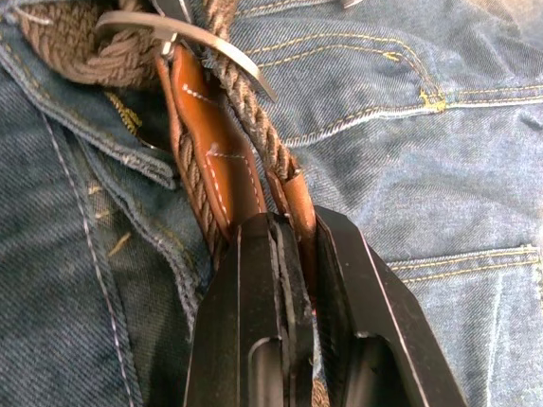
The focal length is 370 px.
How far does the buckle near 197,35 sit from point 486,221, in centimetres?
Approximately 16.7 cm.
Looking at this photo, would you say point 477,279 is nearer to the camera than point 85,175? Yes or no?
No.
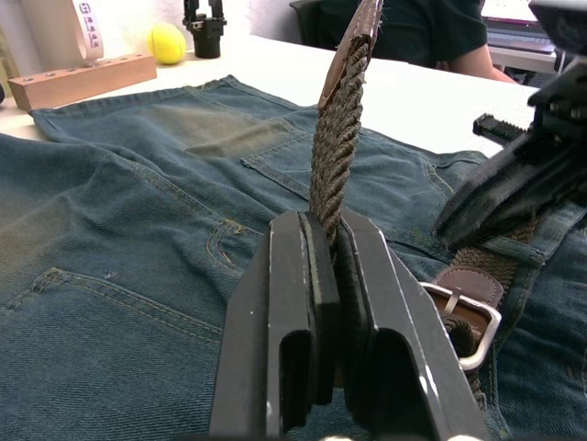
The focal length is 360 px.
How far does point 95,412 sit from point 242,312, in centimetres?
Approximately 14.4 cm.
Looking at this photo, would you say point 582,37 is nearer to the camera than point 60,379? Yes or no?
Yes.
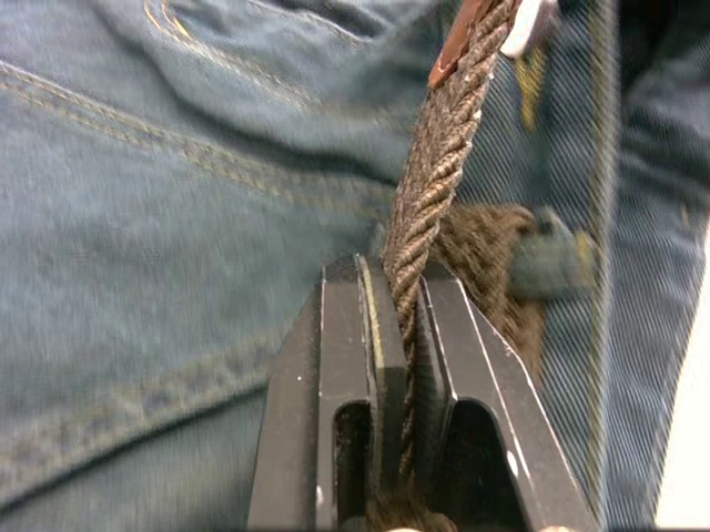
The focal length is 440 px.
How far does the braided belt near 439,165 sit from point 168,287, in centimetres?
Approximately 8.6 cm.
Looking at this photo, would you say the braided belt near 439,165 is nearer to the camera than point 630,472? Yes or no?
Yes.
